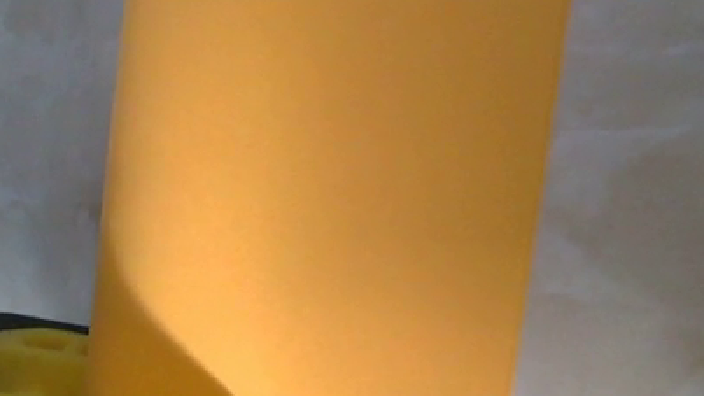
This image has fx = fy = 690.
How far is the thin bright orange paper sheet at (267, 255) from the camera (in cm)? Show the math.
Real size: about 8.4 cm
Edges: (104, 238), (525, 283)
Size in the image = sqrt((525 - 104)^2 + (283 - 238)^2) = 423 px
Distance from the camera = focal length * real size / size in the image = 690 * 8.4 / 423 = 13.7 cm
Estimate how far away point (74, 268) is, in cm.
21.3
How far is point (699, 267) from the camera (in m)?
0.104
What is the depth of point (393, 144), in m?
0.129
